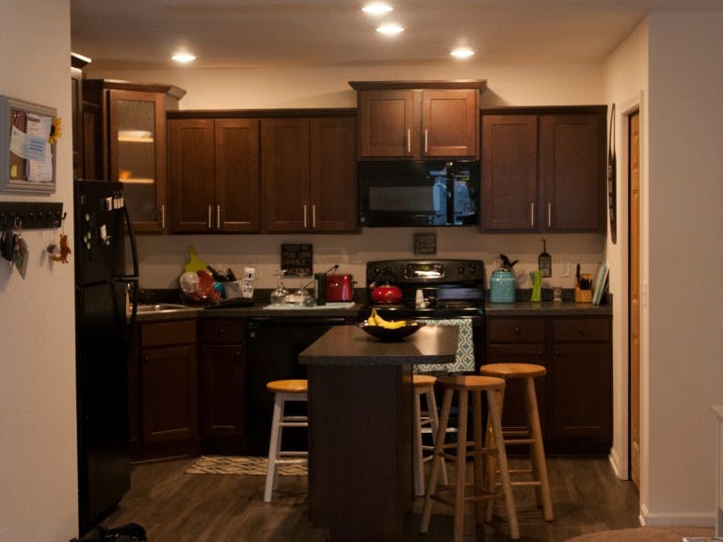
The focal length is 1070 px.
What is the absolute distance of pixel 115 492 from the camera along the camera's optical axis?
554 cm

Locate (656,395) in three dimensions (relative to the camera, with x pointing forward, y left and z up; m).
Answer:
(5.31, -1.47, -0.62)

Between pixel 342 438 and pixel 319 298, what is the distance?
265 centimetres

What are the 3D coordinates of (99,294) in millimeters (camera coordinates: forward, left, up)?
(5256, 1275, -117)

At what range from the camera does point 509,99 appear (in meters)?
7.21

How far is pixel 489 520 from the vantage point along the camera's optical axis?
209 inches

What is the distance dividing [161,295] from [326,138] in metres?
1.59

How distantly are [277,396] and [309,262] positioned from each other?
5.98ft

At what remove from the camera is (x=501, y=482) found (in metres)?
5.53

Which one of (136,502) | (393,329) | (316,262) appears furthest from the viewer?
(316,262)

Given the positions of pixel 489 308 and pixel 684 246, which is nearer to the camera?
pixel 684 246

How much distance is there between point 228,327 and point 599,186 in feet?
8.34

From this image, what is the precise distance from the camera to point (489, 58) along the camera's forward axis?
22.7ft

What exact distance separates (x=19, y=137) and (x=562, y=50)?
12.0 ft

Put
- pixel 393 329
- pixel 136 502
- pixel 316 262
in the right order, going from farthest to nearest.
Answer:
1. pixel 316 262
2. pixel 136 502
3. pixel 393 329

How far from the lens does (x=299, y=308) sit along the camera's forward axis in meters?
6.89

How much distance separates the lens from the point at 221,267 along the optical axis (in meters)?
7.49

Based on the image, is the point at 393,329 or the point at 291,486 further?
the point at 291,486

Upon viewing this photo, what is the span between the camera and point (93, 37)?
5.97 m

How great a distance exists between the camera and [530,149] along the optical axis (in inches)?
273

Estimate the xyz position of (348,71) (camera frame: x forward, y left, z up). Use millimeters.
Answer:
(7293, 86, 1360)

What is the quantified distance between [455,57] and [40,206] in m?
3.40

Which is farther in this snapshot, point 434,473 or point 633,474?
point 633,474
